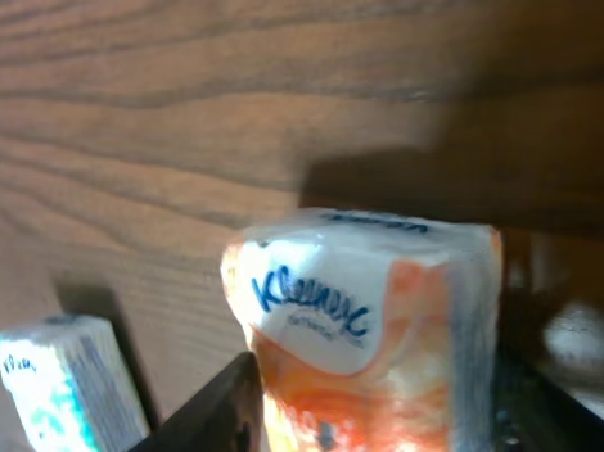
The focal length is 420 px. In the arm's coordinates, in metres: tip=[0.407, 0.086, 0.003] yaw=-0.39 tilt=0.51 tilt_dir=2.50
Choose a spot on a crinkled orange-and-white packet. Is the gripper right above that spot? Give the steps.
Crinkled orange-and-white packet: pixel (361, 288)
Where the gripper would land: (361, 382)
Error right in the image ≈ 0.009 m
Error up in the image ≈ 0.032 m
Image right, in the arm's axes = (cos(yaw), sin(yaw)) = (cos(-0.39), sin(-0.39)) = (0.925, -0.380)
Image up, in the arm's axes = (-sin(yaw), cos(yaw)) = (0.380, 0.925)
Move = error right × image right + error up × image up = 0.009 × (0.925, -0.380) + 0.032 × (0.380, 0.925) = (0.020, 0.026) m
New position = tip + move = (0.407, 0.086) + (0.020, 0.026) = (0.427, 0.112) m
Length of the move = √(0.020² + 0.026²) = 0.033 m
Lined up (within 0.02 m)? 0.033 ≥ 0.02, so no
